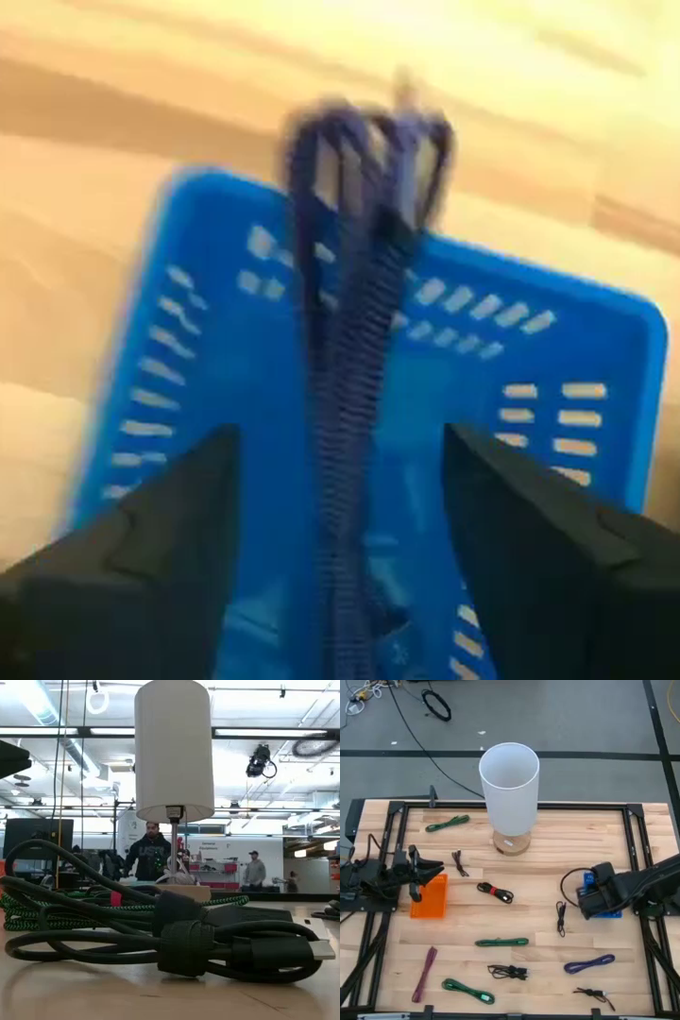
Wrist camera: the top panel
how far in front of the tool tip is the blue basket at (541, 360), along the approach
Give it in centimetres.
5.7

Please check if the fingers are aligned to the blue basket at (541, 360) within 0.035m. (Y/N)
N

